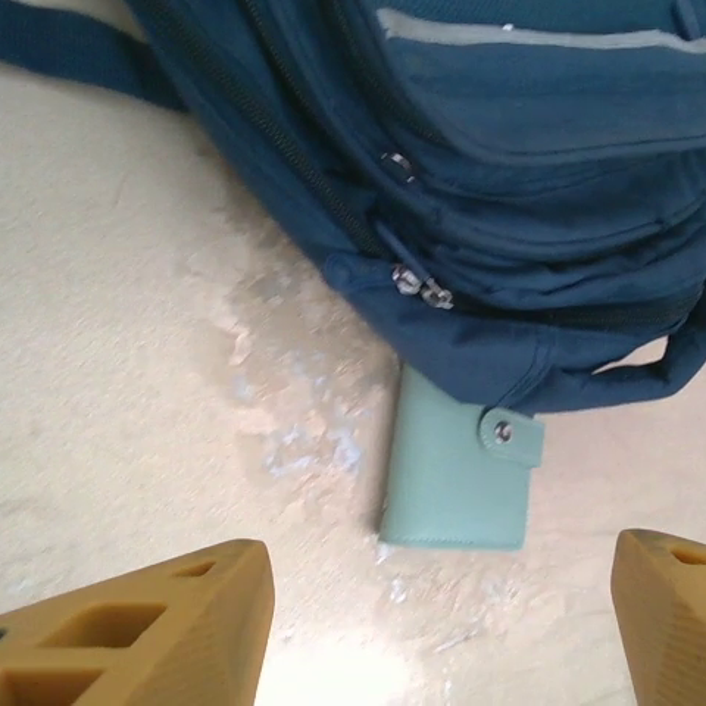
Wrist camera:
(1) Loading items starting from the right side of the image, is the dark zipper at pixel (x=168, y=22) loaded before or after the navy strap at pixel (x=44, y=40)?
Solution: before
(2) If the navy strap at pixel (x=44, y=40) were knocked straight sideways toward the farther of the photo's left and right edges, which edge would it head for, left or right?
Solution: right
